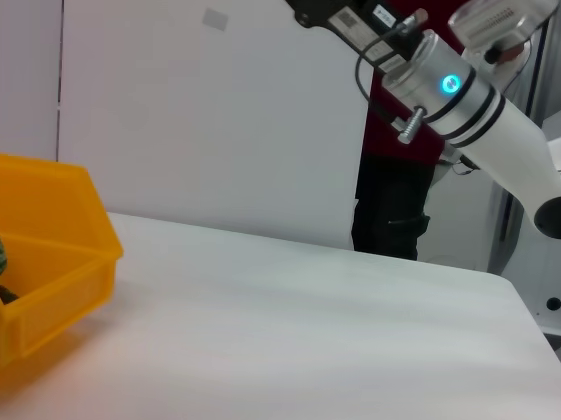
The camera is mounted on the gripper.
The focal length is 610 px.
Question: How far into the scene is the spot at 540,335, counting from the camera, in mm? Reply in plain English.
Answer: The camera is separated from the spot at 540,335 by 563mm.

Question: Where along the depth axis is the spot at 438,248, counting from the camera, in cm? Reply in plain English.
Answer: In camera coordinates, the spot at 438,248 has a depth of 258.9cm.

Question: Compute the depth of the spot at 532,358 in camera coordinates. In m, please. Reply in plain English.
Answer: Looking through the camera, the spot at 532,358 is about 0.512m away.

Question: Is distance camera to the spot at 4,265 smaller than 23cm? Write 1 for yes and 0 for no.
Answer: 0

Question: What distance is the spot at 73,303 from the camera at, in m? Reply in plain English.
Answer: The spot at 73,303 has a depth from the camera of 0.410m.

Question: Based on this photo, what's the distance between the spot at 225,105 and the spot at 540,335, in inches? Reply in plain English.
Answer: The real-world distance between the spot at 225,105 and the spot at 540,335 is approximately 17.9in.

